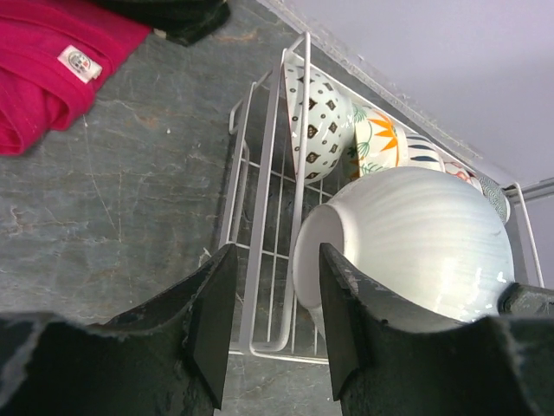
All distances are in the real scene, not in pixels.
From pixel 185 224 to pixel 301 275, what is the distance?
0.551ft

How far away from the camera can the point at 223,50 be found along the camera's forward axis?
16.15 inches

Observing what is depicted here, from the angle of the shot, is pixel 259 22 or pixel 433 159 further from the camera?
pixel 259 22

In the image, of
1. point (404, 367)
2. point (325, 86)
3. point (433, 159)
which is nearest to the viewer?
point (404, 367)

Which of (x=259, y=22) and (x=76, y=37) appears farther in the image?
(x=259, y=22)

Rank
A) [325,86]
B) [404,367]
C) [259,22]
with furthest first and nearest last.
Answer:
[259,22] → [325,86] → [404,367]

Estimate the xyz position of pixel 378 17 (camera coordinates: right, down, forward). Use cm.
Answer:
(13.9, -27.3, 48.2)

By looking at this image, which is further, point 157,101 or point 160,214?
point 157,101

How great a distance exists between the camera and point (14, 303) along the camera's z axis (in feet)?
0.750

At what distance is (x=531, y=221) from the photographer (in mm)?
824

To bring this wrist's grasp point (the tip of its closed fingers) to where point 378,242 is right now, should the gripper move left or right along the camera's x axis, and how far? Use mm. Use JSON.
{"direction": "right", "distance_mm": 45}

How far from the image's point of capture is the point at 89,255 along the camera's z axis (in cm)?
26.3

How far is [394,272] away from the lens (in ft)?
0.462

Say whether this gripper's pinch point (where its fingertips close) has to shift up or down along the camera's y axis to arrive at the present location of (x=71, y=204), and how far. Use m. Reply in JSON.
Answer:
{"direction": "up", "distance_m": 0.022}

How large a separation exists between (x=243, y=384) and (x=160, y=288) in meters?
0.116

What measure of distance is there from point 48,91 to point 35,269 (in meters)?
0.136

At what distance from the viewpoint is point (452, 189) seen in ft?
0.509

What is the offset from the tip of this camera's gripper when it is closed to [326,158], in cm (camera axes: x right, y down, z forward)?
(4.0, -6.1, 14.0)

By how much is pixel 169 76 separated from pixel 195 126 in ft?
0.193

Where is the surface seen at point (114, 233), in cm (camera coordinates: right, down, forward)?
(-13.9, 2.2, 27.9)

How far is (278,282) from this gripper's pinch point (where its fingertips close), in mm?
219

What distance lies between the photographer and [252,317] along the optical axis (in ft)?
0.692

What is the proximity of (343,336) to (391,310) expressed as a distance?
0.021m

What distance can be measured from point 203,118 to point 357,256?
27.1cm

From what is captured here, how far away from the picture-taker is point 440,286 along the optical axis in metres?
0.135

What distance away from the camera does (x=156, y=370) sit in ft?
0.178

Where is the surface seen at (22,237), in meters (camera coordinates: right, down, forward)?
(-0.188, 0.022, 0.241)
